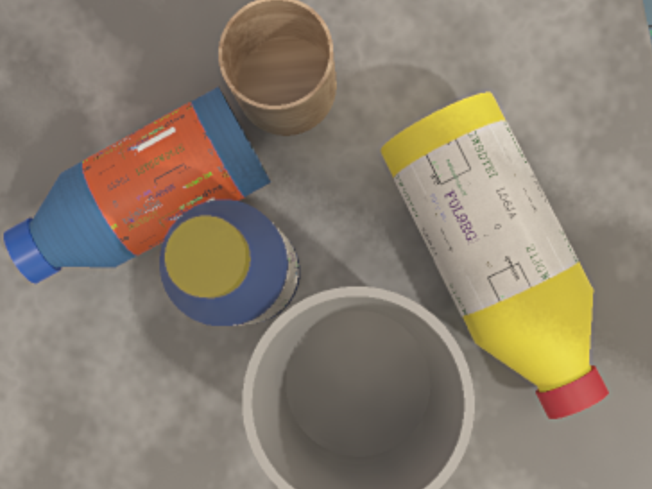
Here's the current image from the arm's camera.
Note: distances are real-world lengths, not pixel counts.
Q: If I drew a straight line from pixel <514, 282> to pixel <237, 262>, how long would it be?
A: 131 mm
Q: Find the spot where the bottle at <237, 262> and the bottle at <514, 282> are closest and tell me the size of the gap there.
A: 59 mm
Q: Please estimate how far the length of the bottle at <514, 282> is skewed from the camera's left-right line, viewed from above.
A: 64°
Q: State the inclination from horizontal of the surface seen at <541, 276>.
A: 12°
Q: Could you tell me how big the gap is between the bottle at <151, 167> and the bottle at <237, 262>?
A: 5 mm
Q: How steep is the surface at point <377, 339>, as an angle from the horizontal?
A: 0°
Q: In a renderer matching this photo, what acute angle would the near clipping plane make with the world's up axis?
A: 85°
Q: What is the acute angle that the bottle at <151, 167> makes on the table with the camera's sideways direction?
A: 29°
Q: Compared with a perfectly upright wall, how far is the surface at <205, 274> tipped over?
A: 90°
